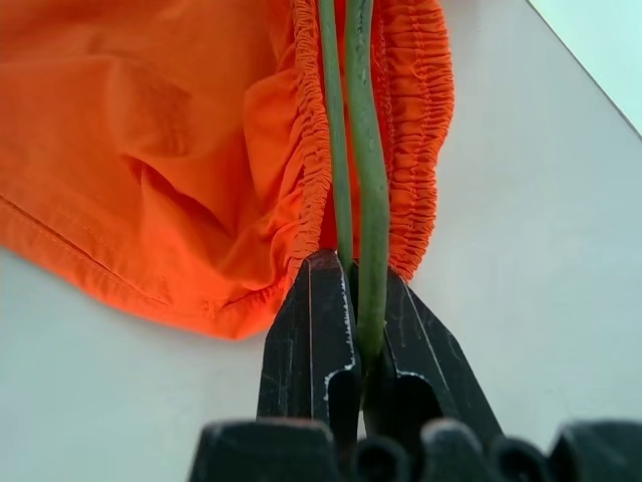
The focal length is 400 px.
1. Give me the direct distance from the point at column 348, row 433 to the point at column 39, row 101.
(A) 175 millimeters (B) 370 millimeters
A
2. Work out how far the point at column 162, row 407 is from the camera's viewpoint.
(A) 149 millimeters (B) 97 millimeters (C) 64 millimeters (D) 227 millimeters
A
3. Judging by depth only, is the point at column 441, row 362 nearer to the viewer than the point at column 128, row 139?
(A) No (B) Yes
B
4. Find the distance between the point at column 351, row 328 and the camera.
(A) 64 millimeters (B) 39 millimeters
A
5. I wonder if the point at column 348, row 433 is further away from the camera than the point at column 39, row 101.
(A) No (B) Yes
A
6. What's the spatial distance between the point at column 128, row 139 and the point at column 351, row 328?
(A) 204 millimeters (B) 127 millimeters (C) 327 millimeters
B
